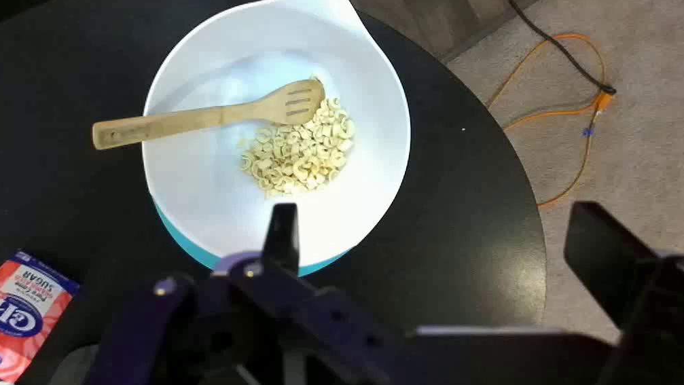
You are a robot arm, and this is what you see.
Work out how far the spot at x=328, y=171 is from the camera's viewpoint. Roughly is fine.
26 inches
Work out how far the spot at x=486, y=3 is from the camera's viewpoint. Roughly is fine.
53 inches
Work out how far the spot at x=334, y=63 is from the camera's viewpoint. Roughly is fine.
24 inches
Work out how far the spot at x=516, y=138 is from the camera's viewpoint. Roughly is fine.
59 inches
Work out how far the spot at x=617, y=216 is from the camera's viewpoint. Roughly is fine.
65 inches
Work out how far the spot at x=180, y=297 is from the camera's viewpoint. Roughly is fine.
4 inches
